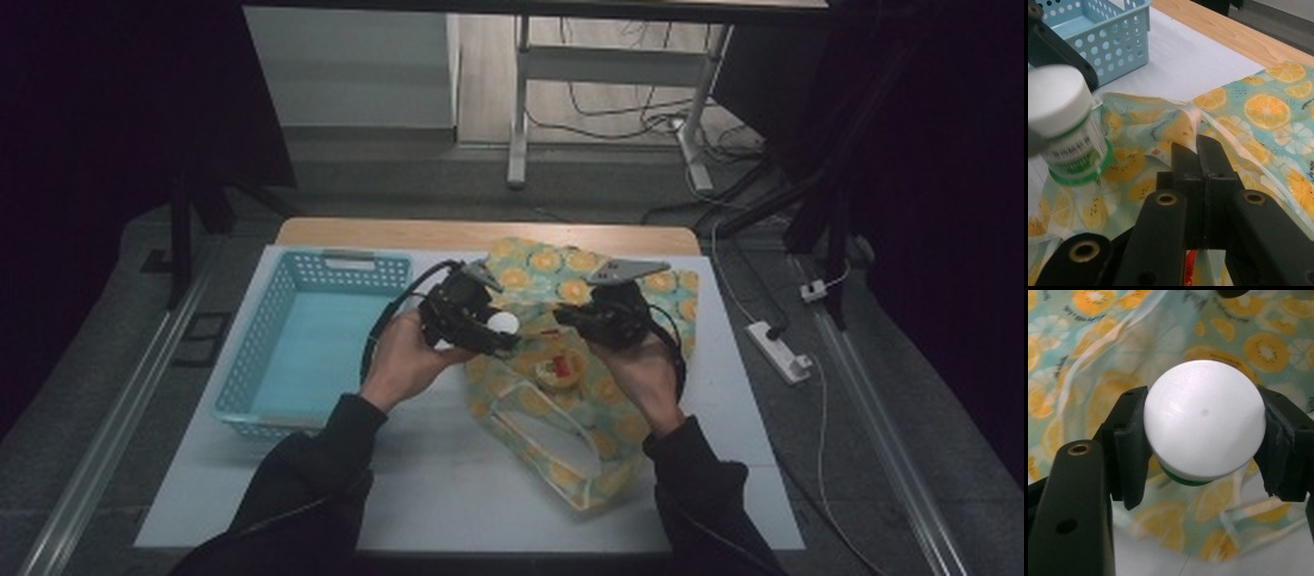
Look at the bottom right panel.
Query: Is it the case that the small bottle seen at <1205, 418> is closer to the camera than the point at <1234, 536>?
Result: yes
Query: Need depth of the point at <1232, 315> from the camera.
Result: 0.278 metres
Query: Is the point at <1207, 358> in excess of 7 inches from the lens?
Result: yes
